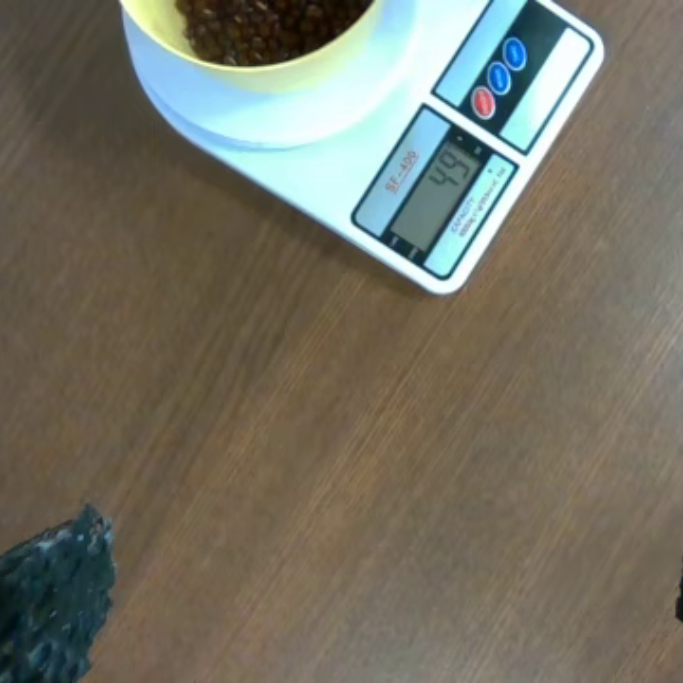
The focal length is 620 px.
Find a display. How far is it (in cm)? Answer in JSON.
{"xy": [454, 167], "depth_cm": 29.5}
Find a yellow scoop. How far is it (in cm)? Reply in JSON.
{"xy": [302, 73], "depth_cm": 25.0}
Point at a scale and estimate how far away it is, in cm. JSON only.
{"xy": [399, 150], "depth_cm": 29.3}
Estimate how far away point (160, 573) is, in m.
0.303
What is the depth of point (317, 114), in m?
0.282
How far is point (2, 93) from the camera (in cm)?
32.6
